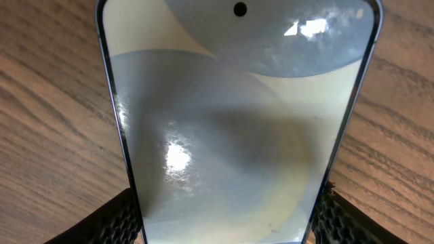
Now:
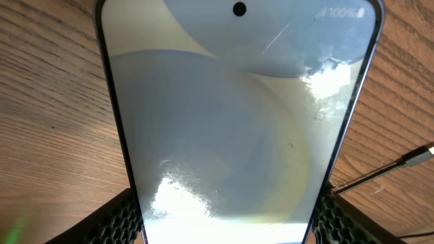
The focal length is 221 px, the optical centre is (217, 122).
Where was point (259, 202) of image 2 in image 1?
out of view
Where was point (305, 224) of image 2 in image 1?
moved
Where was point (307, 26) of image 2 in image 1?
moved
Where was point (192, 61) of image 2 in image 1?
moved
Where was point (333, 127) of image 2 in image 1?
moved
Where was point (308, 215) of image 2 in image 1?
moved
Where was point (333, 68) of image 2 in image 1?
moved
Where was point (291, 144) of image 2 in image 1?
moved
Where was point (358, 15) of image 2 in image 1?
moved
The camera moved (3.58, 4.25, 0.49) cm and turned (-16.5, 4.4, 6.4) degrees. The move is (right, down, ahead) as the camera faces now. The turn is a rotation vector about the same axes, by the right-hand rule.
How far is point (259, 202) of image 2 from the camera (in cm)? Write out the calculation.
Same point in image 1: out of view, so can't triangulate
Estimated depth: about 8.5 cm
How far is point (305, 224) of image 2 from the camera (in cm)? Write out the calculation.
Same point in image 1: it moved, so can't triangulate
Estimated depth: about 9.3 cm
